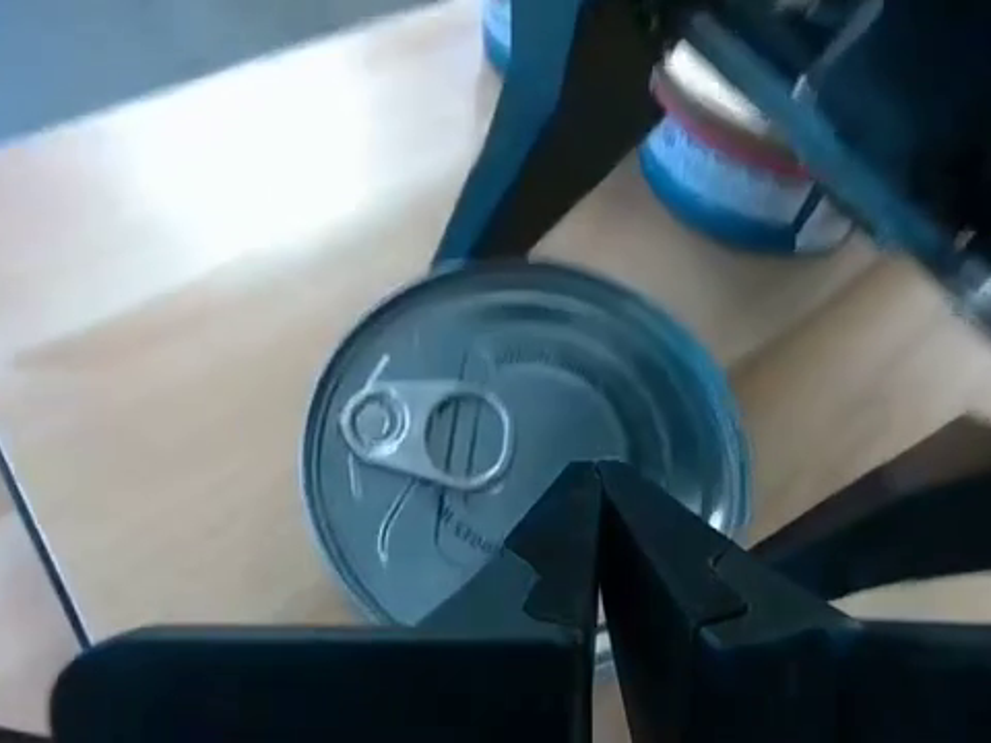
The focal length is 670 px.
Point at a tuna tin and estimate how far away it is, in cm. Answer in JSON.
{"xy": [517, 370], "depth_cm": 13.4}
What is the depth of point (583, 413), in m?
0.133
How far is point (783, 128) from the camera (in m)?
0.119
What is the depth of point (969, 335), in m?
0.256
